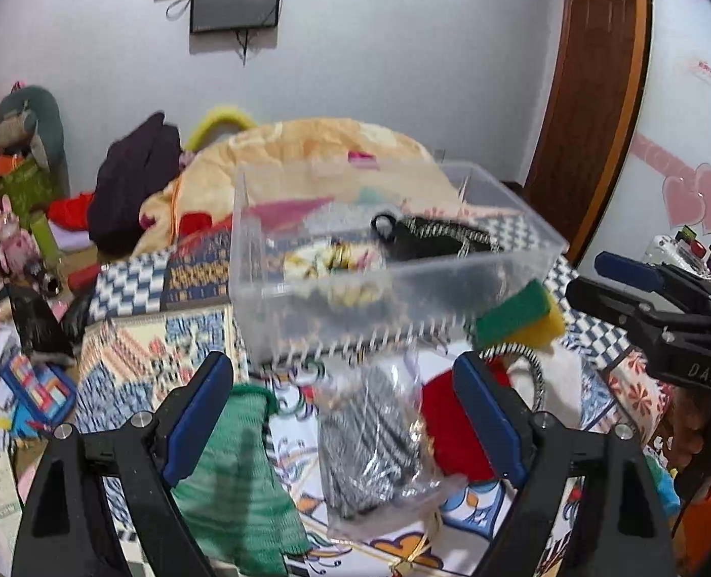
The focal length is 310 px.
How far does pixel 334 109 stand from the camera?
4.631 feet

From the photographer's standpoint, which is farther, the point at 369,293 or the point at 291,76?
the point at 291,76

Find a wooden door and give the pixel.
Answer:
[591,71]

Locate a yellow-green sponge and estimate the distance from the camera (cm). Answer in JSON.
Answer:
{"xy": [520, 319], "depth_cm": 19.1}

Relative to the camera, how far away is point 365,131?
2.631ft

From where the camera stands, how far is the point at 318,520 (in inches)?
5.34

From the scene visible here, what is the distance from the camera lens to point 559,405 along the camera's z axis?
0.165 meters

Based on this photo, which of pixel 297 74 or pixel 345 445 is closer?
pixel 345 445

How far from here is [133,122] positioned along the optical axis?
3.447 ft

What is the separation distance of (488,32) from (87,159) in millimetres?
2378

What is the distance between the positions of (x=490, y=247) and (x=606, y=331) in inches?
6.65

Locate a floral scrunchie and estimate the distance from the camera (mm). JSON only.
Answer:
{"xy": [333, 260], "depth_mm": 261}

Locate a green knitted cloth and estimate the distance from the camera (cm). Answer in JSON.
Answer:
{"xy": [237, 476], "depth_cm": 12.7}

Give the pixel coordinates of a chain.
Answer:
(539,371)

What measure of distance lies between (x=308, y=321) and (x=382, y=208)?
184 mm

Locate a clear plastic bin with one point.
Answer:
(444,278)

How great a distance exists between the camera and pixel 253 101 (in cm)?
124.3

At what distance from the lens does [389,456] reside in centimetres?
13.4

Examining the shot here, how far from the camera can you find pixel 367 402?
15.5 cm

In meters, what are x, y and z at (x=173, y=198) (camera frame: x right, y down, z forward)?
(-0.403, -0.196, 0.586)

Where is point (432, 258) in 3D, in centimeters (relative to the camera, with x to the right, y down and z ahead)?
(6.2, -2.4, 24.3)

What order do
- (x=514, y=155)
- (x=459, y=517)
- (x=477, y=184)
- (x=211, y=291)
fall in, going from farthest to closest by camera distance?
(x=514, y=155) > (x=477, y=184) > (x=211, y=291) > (x=459, y=517)

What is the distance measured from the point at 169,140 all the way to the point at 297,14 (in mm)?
938
